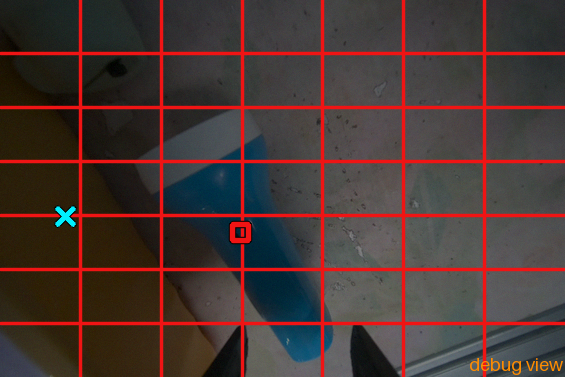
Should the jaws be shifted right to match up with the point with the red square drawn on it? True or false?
false
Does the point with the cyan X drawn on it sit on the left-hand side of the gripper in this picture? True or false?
true
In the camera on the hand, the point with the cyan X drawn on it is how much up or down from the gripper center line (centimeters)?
up 5.1
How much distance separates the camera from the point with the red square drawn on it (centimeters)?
8.2
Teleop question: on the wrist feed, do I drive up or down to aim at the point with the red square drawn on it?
up
